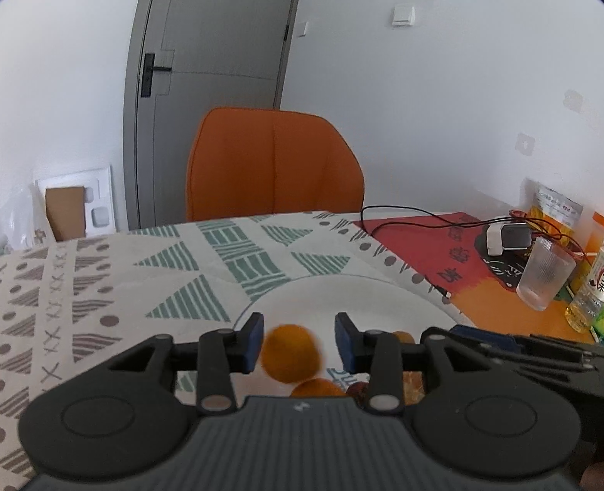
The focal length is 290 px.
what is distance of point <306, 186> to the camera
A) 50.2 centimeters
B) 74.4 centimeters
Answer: B
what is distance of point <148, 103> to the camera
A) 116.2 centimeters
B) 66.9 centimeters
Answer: A
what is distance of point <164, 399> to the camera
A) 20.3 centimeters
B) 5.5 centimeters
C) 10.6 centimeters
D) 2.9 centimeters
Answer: B
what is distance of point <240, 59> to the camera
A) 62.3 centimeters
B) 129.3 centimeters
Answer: B
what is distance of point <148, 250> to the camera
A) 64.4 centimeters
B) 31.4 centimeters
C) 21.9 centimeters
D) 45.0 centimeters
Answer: B
